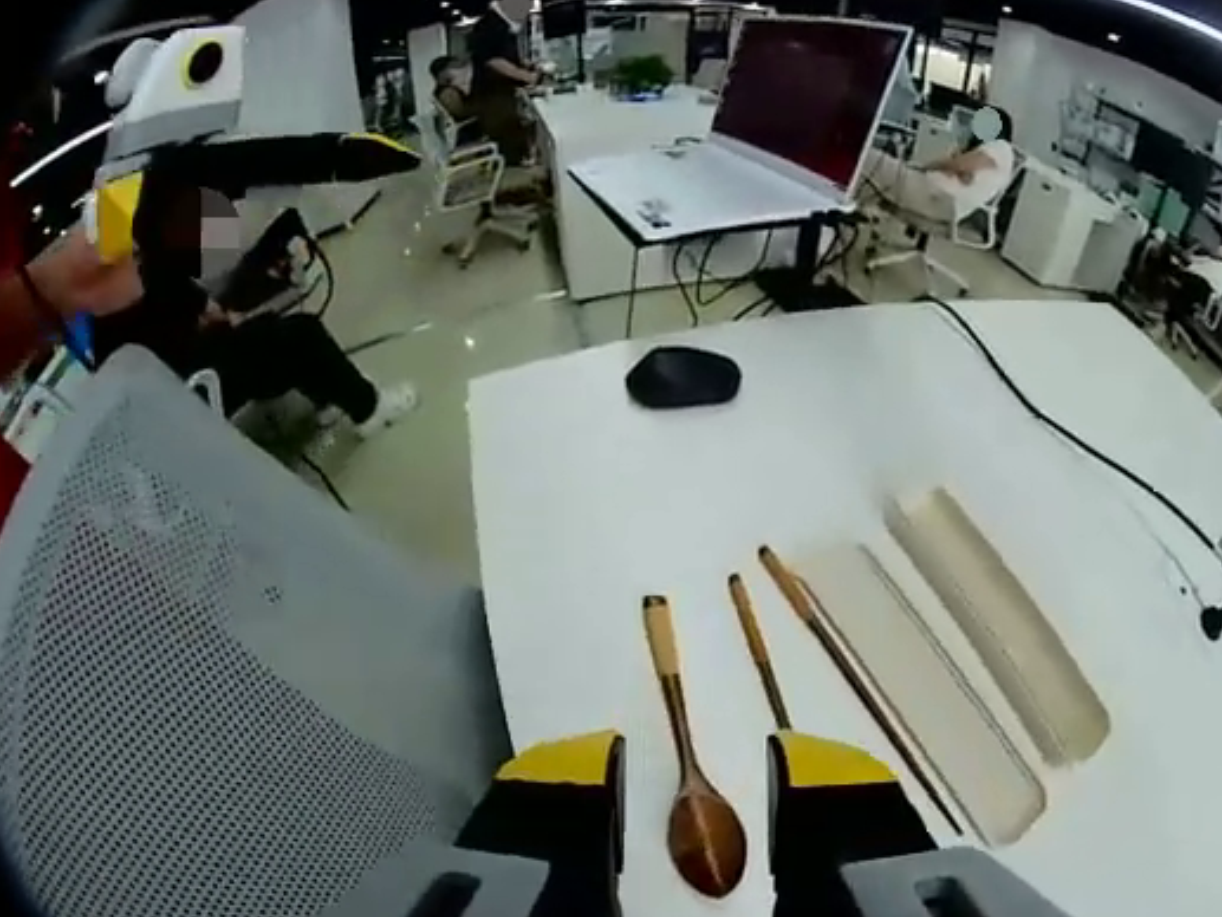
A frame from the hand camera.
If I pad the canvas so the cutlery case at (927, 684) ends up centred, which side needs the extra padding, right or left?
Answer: right
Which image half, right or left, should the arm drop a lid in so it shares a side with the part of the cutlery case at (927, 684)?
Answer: right
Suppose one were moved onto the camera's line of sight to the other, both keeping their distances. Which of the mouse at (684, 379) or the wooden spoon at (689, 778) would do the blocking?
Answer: the wooden spoon
